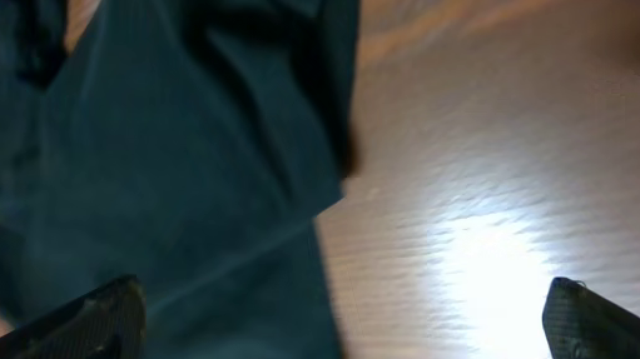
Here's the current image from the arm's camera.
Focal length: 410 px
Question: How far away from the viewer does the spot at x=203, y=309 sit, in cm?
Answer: 30.8cm

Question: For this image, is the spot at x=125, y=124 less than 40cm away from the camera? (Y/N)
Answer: Y

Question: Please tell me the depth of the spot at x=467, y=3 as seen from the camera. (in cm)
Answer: 15.2cm

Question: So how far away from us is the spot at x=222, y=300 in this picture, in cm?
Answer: 29.3cm

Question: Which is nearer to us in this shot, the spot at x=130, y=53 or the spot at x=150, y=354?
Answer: The spot at x=130, y=53

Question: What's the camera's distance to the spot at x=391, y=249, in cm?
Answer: 20.8cm

